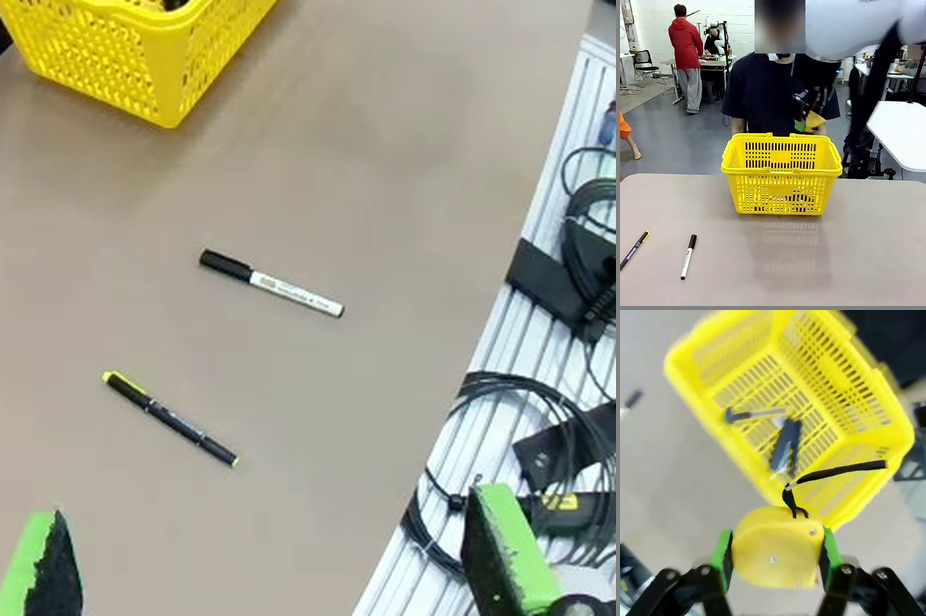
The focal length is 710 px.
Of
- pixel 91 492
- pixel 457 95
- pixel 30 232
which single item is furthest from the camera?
pixel 457 95

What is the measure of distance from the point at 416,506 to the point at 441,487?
1.47 inches

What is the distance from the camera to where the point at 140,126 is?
70.0 centimetres

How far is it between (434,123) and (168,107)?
11.26 inches

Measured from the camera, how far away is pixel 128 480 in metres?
0.554

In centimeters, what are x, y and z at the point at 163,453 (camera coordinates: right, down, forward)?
(-11.6, 11.9, 56.6)

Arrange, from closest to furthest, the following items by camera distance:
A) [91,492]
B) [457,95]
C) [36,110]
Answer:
[91,492]
[36,110]
[457,95]

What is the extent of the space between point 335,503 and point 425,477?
0.621 feet

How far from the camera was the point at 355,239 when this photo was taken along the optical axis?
0.673 m

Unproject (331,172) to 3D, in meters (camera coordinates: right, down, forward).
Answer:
(0.025, -0.135, 0.703)

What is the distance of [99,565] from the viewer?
0.521 metres

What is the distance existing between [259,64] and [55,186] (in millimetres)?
262

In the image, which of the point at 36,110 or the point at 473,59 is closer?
the point at 36,110

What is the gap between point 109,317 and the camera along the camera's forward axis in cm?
61.0

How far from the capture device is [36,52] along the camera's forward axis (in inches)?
25.53

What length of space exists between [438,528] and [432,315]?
228mm

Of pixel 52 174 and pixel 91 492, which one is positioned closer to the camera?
pixel 91 492

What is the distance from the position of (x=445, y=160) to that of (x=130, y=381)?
0.390m

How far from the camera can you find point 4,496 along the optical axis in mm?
533

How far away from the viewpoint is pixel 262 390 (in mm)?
600

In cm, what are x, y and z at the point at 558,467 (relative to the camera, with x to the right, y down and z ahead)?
(27.4, 17.1, 73.4)

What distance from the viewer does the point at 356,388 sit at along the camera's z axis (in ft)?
2.005

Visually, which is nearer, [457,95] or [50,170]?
[50,170]
